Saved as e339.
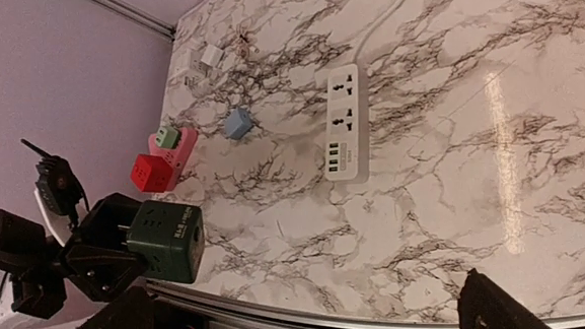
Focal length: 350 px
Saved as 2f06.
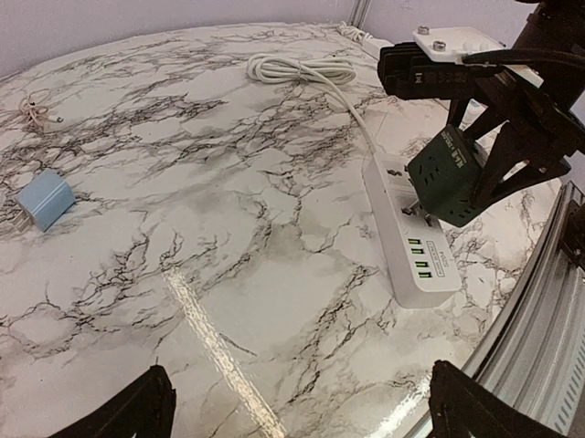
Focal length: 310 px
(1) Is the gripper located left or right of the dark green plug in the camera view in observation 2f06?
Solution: Left.
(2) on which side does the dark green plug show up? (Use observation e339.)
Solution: Left.
